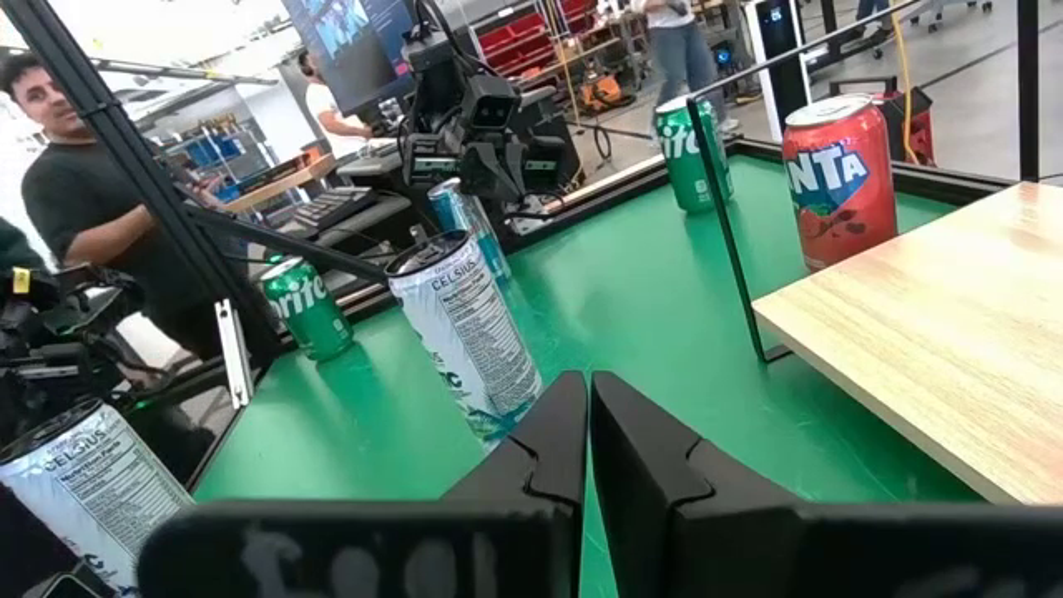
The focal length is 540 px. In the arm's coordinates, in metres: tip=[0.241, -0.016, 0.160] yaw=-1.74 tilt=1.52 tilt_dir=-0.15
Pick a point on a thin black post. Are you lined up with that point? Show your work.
Thin black post: at (1027, 150)
Spot straight below the gripper: below the picture
Error right in the picture ≈ 0.283 m
Error up in the picture ≈ 0.260 m
Picture right, in the arm's axes = (cos(yaw), sin(yaw)) = (cos(-1.74), sin(-1.74)) = (-0.168, -0.986)
Picture up, in the arm's axes = (-sin(yaw), cos(yaw)) = (0.986, -0.168)
Move = error right * picture right + error up * picture up = 0.283 * (-0.168, -0.986) + 0.260 * (0.986, -0.168) = (0.209, -0.323) m
New position = tip + move = (0.241, -0.016) + (0.209, -0.323) = (0.450, -0.339) m
Distance to move = sqrt(0.209^2 + (-0.323)^2) = 0.385 m
Lined up (within 0.02 m)? 0.385 >= 0.02, so no
